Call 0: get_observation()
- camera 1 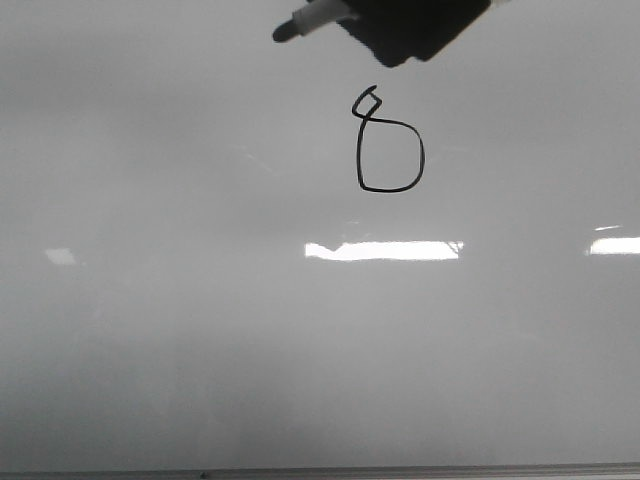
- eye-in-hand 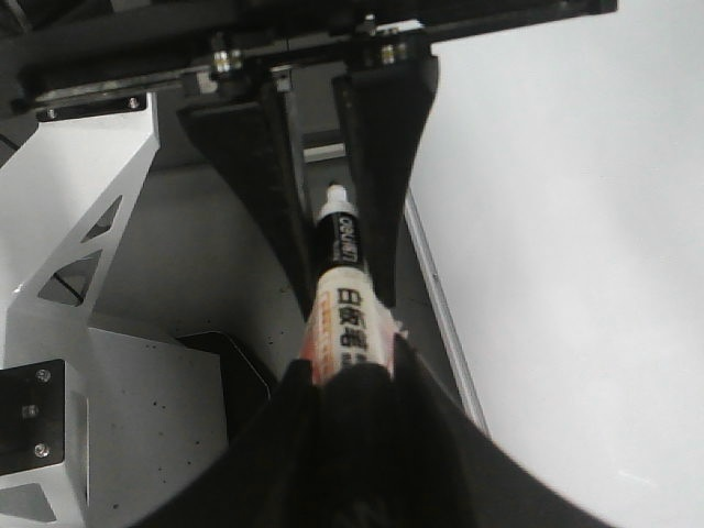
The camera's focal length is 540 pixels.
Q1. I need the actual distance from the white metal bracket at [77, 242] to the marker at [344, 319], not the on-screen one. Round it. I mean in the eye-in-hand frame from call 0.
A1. 45 centimeters

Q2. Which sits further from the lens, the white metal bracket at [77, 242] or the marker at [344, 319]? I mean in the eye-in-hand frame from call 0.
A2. the white metal bracket

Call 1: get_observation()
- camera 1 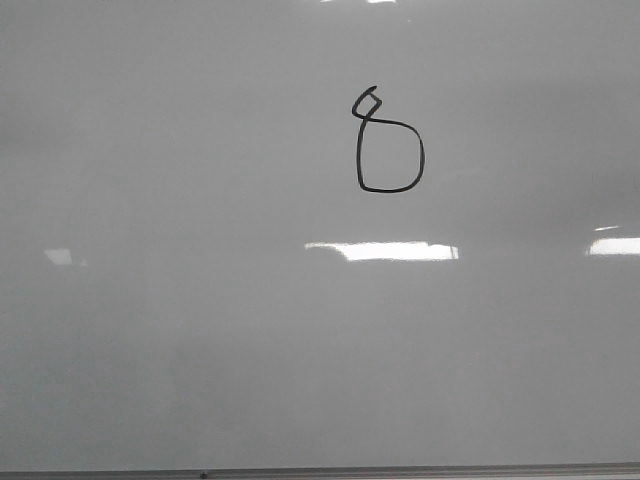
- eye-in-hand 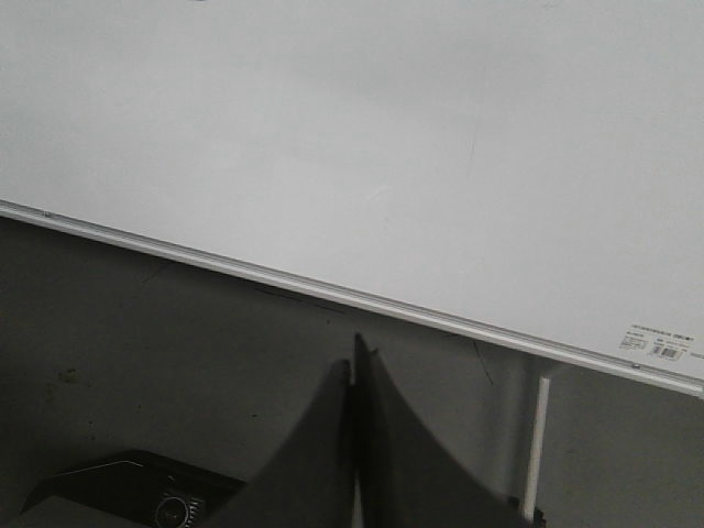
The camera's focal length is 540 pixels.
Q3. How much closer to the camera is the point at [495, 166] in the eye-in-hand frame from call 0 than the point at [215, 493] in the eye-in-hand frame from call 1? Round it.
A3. 44 centimeters

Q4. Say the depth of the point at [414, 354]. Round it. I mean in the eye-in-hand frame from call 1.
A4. 112 centimeters

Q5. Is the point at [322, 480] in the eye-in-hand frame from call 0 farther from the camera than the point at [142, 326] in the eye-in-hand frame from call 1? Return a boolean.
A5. false

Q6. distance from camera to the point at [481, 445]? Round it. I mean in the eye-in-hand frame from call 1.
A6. 105 centimeters

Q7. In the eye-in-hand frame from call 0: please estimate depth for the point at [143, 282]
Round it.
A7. 121 centimeters

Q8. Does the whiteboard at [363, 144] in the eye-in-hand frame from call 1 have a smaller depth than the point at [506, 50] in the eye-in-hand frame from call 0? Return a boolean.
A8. true

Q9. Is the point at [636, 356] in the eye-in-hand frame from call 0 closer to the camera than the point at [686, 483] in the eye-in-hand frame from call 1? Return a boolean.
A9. true

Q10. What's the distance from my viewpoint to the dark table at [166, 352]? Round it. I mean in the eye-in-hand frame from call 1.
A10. 112 centimeters

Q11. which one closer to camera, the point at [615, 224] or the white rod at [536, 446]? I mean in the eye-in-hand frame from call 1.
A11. the point at [615, 224]

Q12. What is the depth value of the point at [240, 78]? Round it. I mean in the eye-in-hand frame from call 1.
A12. 38 centimeters

